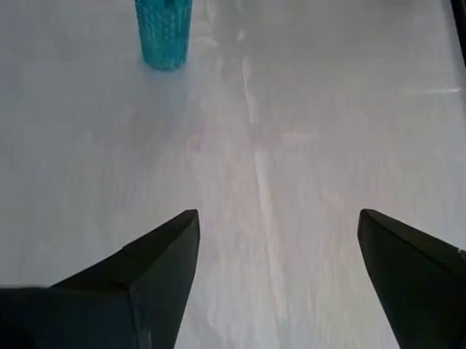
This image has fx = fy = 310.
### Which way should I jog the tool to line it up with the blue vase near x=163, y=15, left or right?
Left

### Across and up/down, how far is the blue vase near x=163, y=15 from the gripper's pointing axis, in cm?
9.3 cm left; 9.2 cm up

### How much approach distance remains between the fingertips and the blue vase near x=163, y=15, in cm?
Around 23.6 cm

